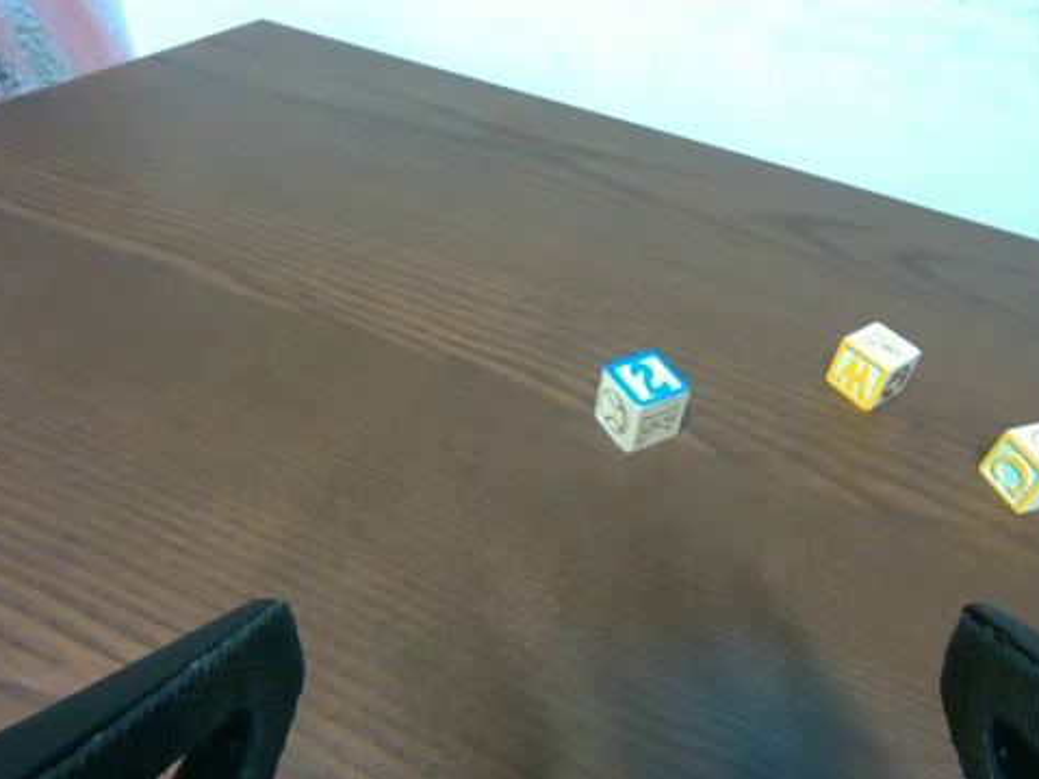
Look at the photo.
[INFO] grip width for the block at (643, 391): 4.5 centimeters
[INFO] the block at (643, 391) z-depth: 30.3 centimeters
